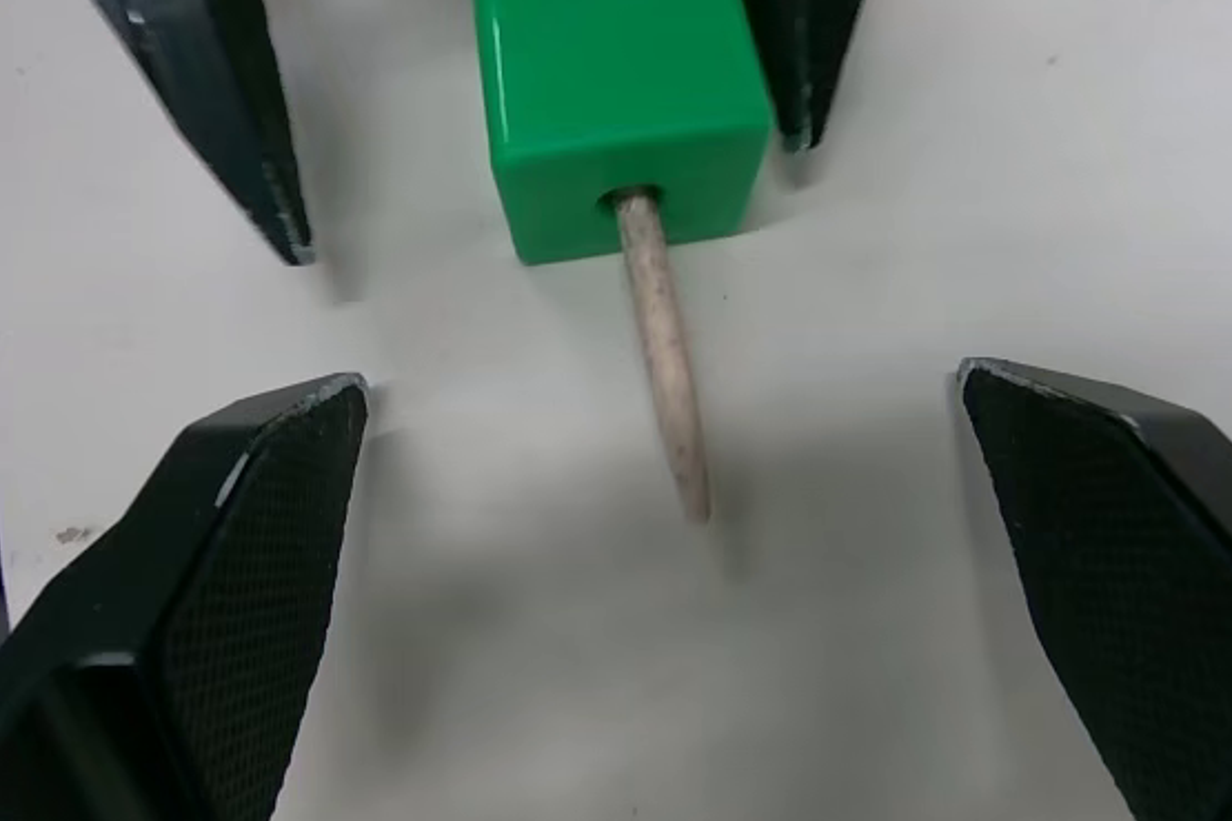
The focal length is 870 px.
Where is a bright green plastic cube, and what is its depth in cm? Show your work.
Position in the image: (622, 80)
Endpoints: (484, 101), (759, 60)
Size in pixels = sqrt((759 - 484)^2 + (101 - 60)^2) = 278 px
Real size: about 2.9 cm
Depth = focal length * real size / size in pixels = 870 * 2.9 / 278 = 9.1 cm
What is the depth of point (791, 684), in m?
0.096
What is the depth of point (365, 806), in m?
0.094
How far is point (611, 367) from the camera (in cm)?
10.7
